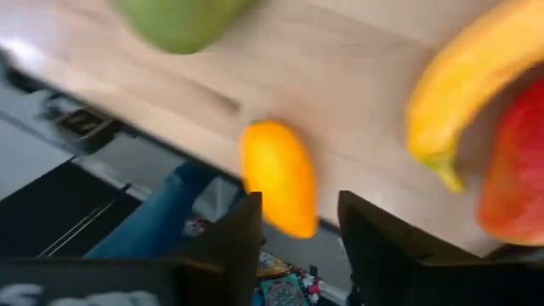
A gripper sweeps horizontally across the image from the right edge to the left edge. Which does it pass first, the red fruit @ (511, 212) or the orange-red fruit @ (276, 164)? The red fruit.
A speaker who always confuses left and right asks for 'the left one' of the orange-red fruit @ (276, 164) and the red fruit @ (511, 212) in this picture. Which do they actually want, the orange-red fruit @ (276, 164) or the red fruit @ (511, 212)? The red fruit.
